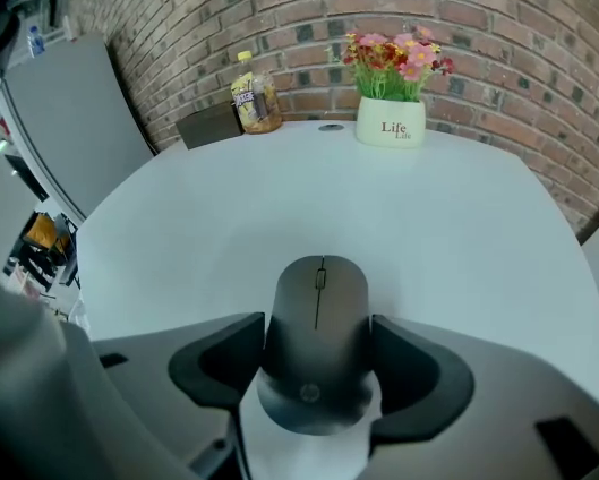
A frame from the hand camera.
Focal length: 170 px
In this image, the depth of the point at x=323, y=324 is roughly 0.096 m.
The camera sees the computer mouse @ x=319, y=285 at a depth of 0.107 m.
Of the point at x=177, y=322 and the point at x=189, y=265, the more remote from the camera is the point at x=189, y=265.
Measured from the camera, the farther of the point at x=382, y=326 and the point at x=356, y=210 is the point at x=356, y=210.
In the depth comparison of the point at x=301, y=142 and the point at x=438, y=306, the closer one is the point at x=438, y=306.
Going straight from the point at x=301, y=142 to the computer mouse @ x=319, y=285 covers 0.309 m.
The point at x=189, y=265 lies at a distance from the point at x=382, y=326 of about 0.188 m.
